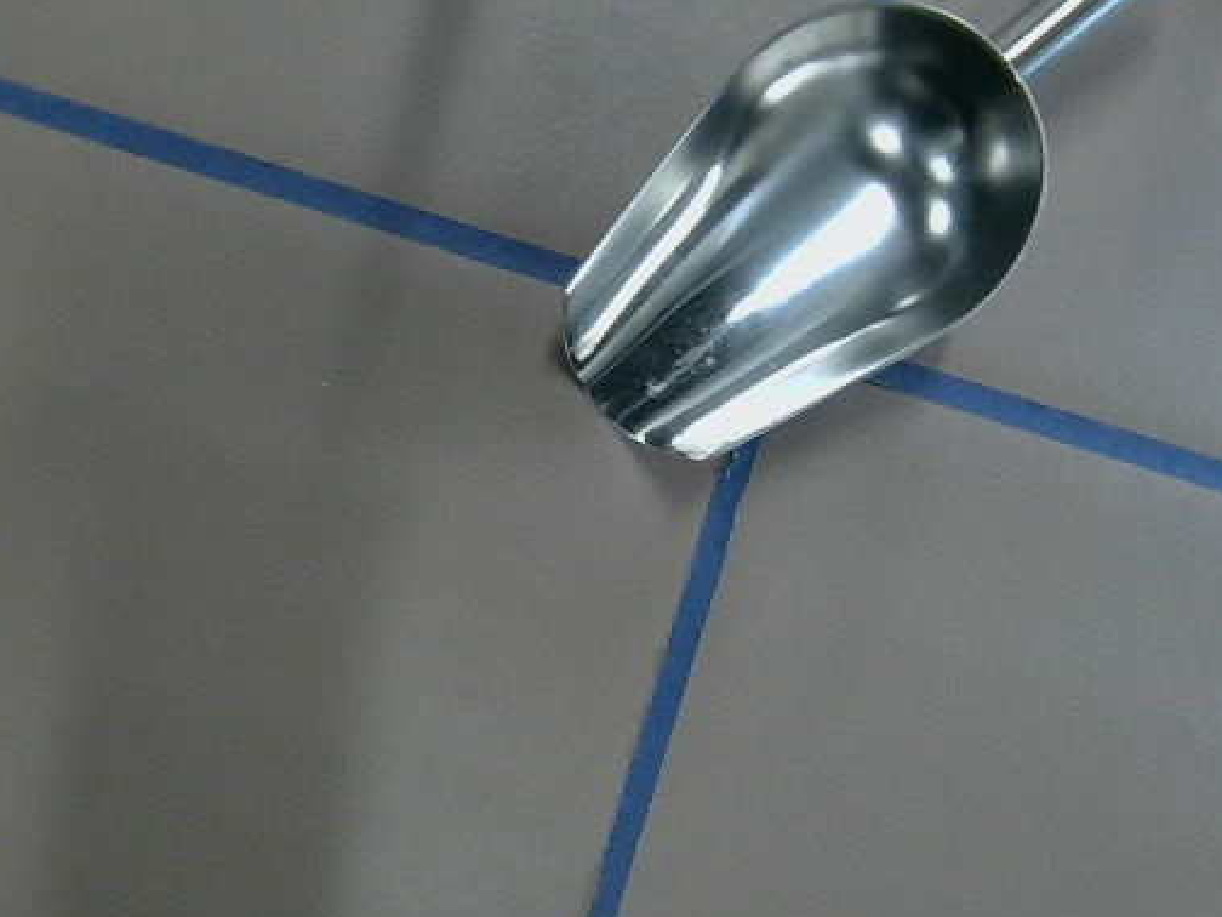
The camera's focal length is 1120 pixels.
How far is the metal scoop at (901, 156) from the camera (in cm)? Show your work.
Real size: about 9.4 cm
Edge pixels: (768, 43), (1017, 255)
Size in the image = sqrt((1017 - 768)^2 + (255 - 43)^2) = 327 px
Distance from the camera = focal length * real size / size in the image = 1120 * 9.4 / 327 = 32.2 cm
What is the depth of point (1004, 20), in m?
0.359
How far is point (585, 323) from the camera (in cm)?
34.8
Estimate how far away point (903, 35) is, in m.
0.318
